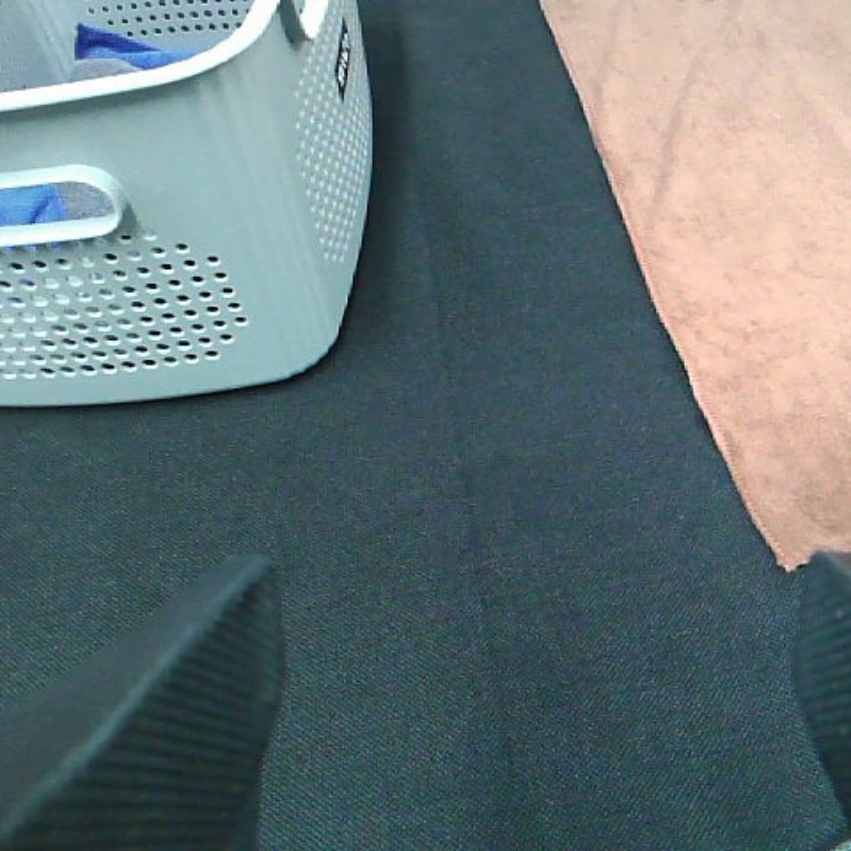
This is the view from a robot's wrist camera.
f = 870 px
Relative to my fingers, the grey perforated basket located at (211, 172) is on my left.
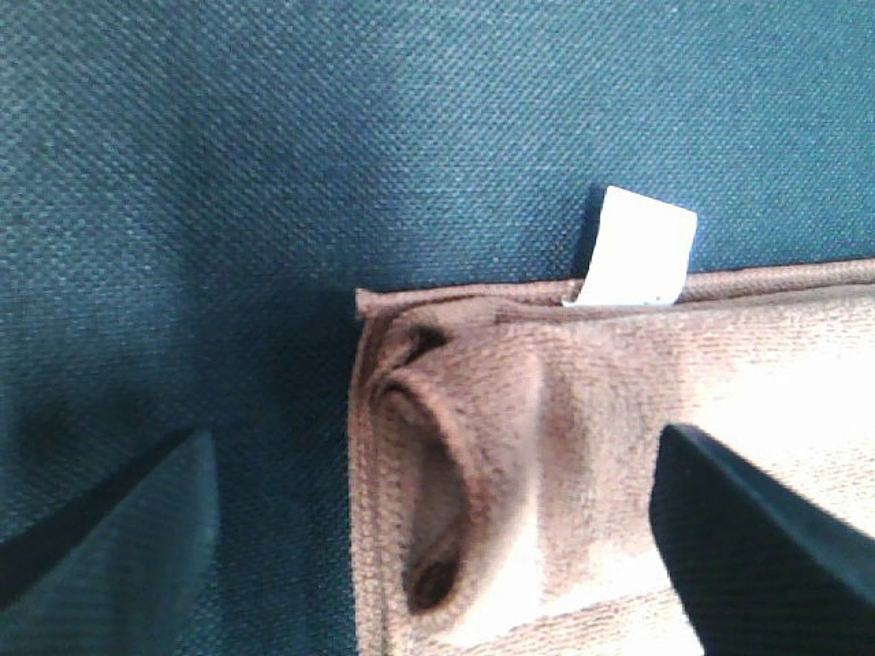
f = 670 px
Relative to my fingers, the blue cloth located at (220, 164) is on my left.
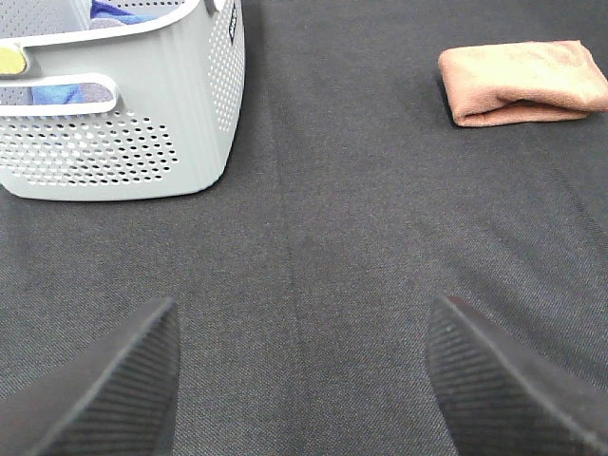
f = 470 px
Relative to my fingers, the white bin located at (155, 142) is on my left.
